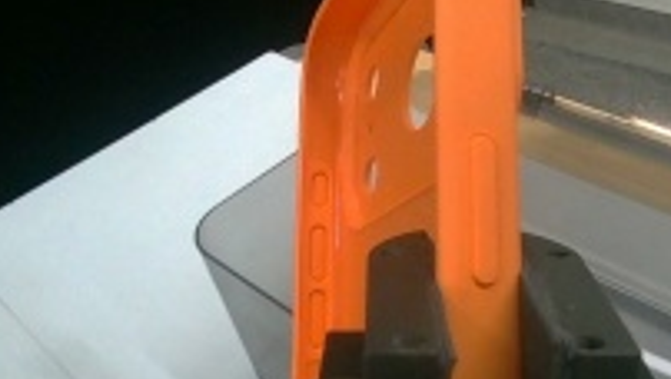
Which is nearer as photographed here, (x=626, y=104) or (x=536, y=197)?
(x=536, y=197)

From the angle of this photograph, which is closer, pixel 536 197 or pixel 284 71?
pixel 536 197

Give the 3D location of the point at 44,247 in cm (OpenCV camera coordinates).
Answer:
(-19.0, 3.9, 49.1)

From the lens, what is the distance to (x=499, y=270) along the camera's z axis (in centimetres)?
9.2

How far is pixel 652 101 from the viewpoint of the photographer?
1.610 meters

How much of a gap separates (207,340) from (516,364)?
1.095 ft

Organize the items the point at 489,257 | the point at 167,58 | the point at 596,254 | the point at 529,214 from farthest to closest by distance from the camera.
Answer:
1. the point at 167,58
2. the point at 529,214
3. the point at 596,254
4. the point at 489,257

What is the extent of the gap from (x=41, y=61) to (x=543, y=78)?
1195 mm

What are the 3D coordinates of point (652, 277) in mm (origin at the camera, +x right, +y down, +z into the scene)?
(172, 47, 375)

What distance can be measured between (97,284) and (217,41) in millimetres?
752

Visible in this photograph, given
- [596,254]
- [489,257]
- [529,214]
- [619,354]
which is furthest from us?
[529,214]

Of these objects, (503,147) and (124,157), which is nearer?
(503,147)

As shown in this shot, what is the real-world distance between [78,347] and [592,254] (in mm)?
297

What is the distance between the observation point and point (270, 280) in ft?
1.180

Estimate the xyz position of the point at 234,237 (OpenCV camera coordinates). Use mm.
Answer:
(-46, 23, 337)

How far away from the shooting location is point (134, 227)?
1.612 ft

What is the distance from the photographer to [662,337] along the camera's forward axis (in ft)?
1.124

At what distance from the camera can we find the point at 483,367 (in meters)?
0.088

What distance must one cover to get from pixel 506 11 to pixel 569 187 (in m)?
0.357

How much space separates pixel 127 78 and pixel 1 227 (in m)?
0.557

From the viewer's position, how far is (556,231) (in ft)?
1.362

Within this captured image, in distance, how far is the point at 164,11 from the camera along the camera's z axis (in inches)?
41.60

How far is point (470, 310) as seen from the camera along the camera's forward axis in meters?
0.091
